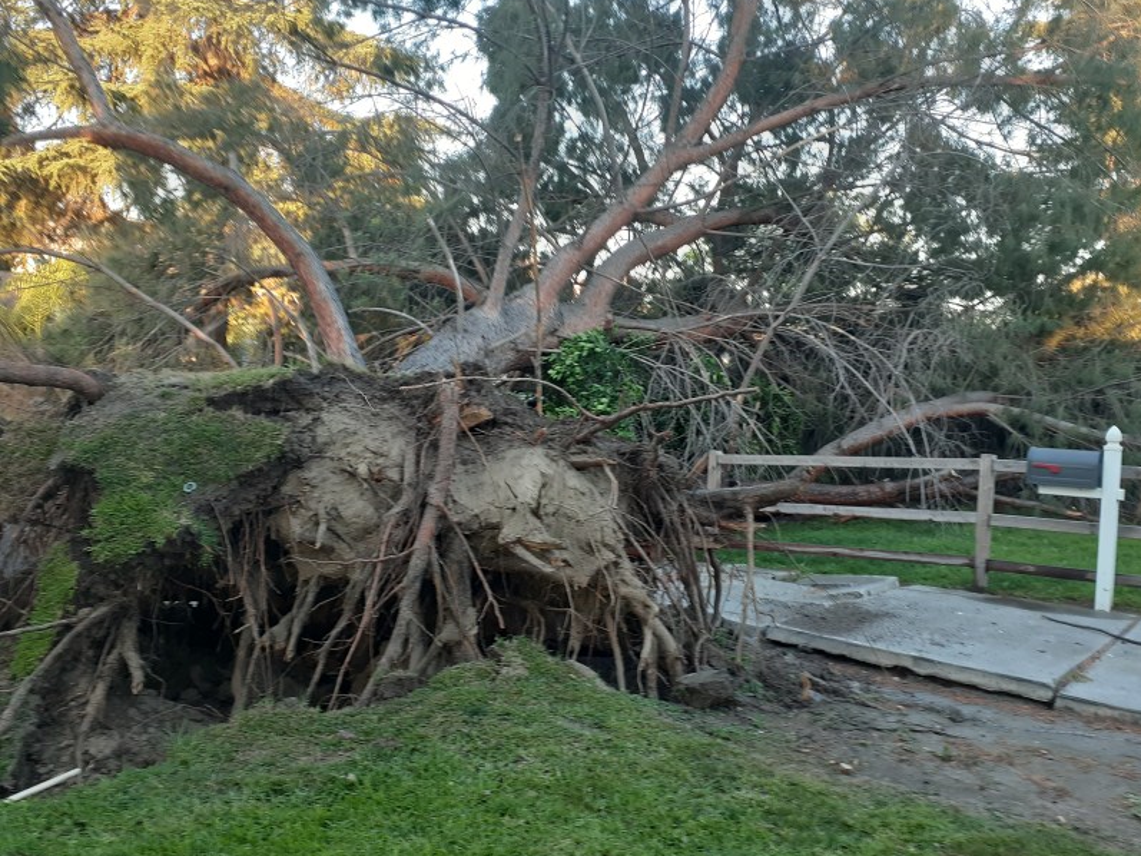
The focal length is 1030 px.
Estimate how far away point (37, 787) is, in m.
4.68
